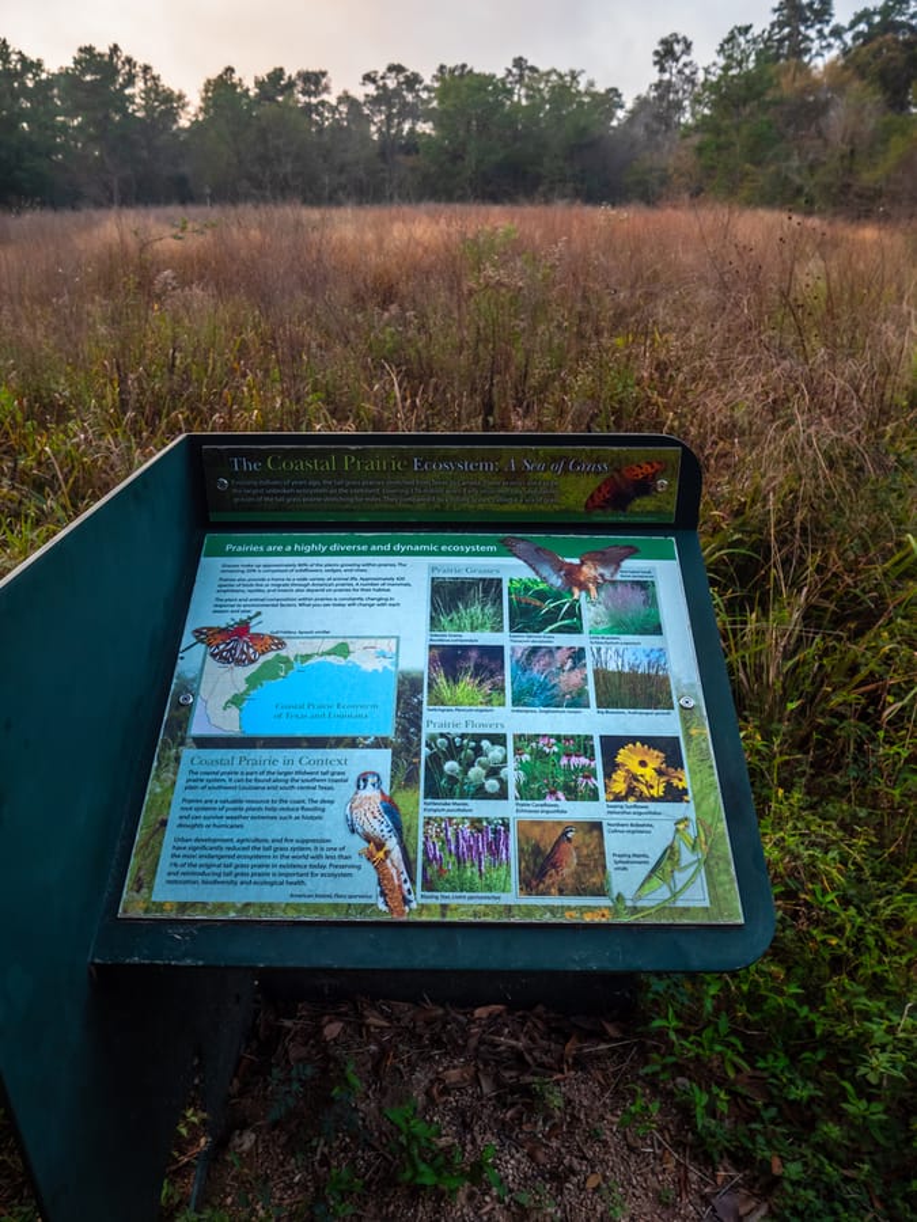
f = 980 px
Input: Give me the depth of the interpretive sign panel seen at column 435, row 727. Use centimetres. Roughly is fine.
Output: 117 centimetres
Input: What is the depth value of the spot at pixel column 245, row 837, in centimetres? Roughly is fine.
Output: 110 centimetres
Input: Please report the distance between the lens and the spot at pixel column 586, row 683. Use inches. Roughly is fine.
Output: 48 inches
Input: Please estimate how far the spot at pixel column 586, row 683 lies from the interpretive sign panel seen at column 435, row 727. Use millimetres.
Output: 196 millimetres
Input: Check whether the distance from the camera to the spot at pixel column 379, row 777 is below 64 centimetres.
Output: No
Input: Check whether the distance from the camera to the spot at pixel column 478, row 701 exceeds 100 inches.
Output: No
